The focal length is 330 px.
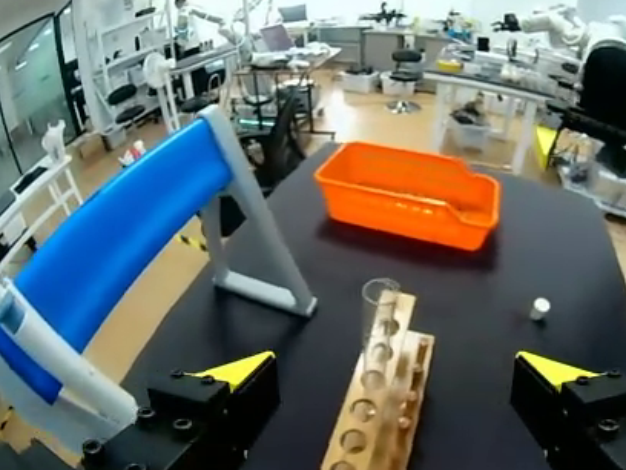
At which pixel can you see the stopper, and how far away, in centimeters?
(542, 306), 34.6 centimeters

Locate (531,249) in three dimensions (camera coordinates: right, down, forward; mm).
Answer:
(363, 25, 457)

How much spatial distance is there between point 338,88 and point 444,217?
381.6cm

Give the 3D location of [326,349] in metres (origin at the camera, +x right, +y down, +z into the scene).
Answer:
(0.012, 0.140, 0.385)

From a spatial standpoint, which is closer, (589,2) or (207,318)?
(207,318)

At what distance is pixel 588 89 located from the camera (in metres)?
0.212

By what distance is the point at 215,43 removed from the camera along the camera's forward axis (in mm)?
3084

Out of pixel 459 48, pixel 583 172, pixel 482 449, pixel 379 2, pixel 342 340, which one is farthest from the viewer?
pixel 379 2

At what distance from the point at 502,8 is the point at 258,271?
16.434ft

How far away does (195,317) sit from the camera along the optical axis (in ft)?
1.463

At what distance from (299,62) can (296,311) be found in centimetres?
172.6

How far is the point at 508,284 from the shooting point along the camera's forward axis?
0.412m

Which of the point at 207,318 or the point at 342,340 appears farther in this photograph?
the point at 207,318

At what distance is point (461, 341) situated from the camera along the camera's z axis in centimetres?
36.0

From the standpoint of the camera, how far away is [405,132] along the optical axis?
2625mm

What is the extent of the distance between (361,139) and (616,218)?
2074mm

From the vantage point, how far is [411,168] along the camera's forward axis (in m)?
0.576

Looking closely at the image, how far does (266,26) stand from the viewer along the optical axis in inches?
74.99
